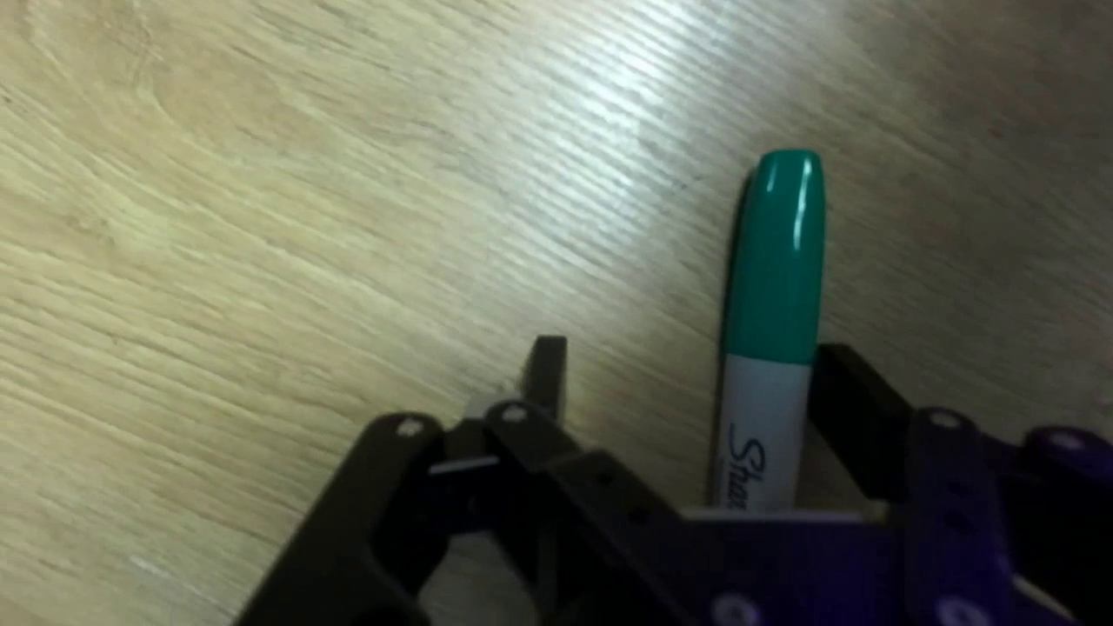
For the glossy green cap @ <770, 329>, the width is 20 millimetres.
